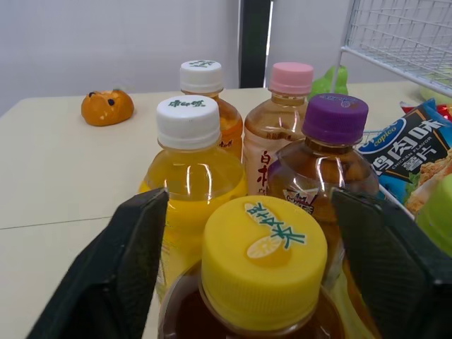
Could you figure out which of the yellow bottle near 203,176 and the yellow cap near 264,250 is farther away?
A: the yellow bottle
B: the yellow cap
A
